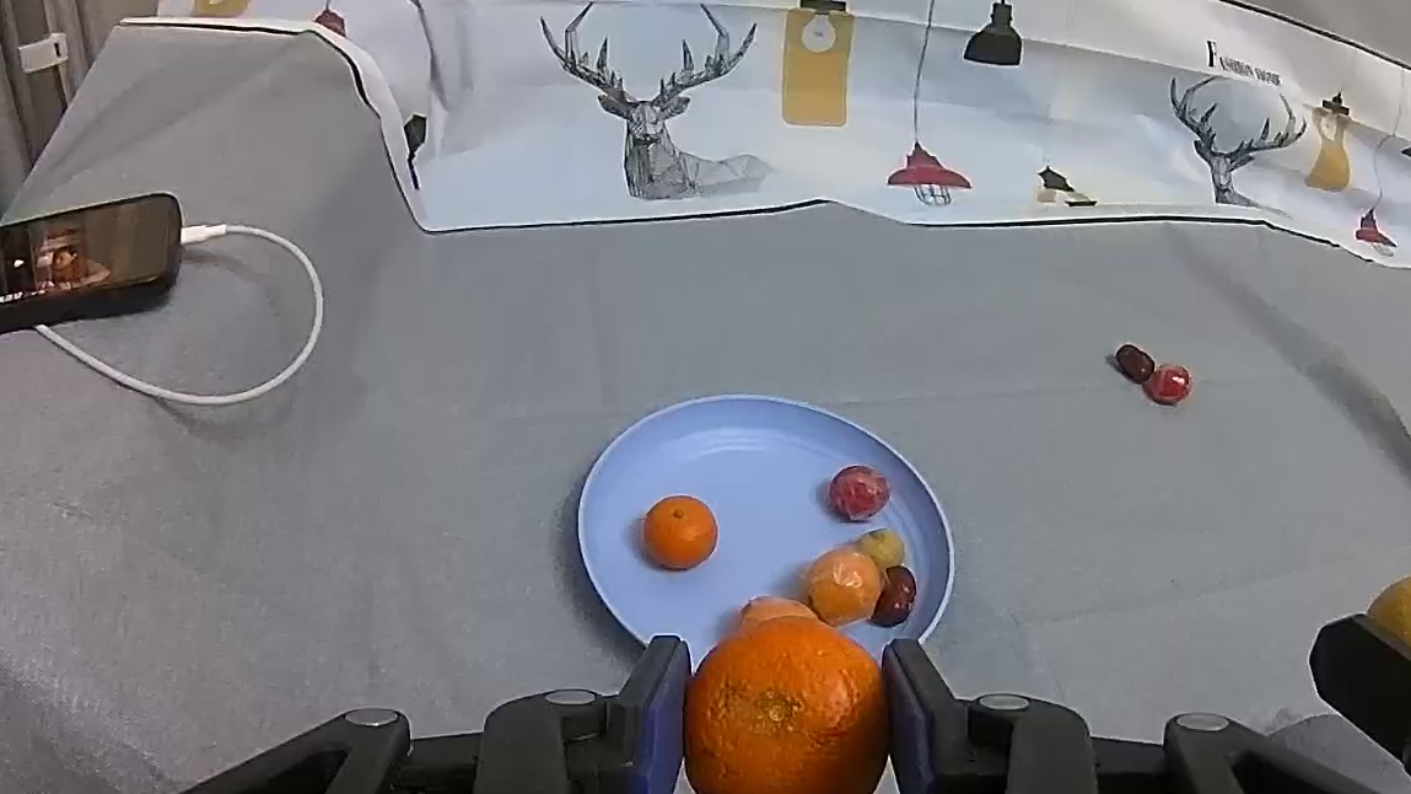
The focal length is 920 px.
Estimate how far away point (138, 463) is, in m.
0.288
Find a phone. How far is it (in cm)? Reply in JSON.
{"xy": [27, 274], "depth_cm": 28.9}
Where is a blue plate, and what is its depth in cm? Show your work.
Pixel: (696, 455)
Endpoints: (577, 529), (948, 524)
Span in pixels = sqrt((948 - 577)^2 + (529 - 524)^2) = 371 px
Actual span ≈ 19.9 cm
Distance = focal length * actual span / span in pixels = 920 * 19.9 / 371 = 49.3 cm
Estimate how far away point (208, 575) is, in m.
0.297
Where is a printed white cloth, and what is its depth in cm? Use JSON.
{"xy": [942, 111], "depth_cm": 81.5}
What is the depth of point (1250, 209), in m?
0.876
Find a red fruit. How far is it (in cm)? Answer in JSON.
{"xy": [859, 492], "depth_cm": 50.0}
